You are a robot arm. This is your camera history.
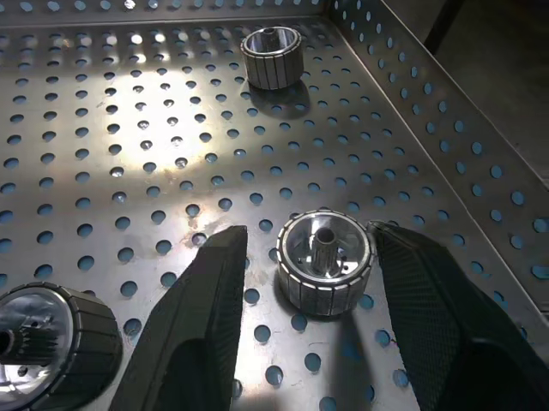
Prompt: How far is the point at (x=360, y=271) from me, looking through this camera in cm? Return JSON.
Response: {"estimate_cm": 11.9}

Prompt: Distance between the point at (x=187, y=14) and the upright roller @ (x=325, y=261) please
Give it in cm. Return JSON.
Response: {"estimate_cm": 22.2}

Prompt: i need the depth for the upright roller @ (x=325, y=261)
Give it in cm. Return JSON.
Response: {"estimate_cm": 12.1}

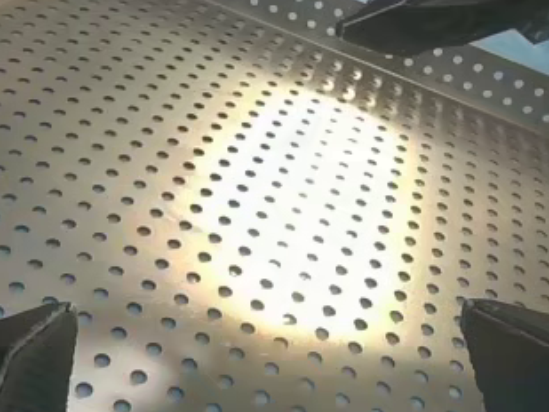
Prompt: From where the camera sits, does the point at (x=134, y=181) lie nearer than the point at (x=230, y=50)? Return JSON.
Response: {"estimate": true}

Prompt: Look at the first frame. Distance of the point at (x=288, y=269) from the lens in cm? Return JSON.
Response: {"estimate_cm": 12.2}

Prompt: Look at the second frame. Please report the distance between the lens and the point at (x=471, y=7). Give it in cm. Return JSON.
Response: {"estimate_cm": 23.7}

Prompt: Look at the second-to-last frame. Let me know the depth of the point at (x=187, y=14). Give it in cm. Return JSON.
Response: {"estimate_cm": 24.6}

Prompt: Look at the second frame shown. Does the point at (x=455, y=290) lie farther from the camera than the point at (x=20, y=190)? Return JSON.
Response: {"estimate": true}

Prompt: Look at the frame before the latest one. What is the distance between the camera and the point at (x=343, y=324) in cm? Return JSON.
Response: {"estimate_cm": 13.1}

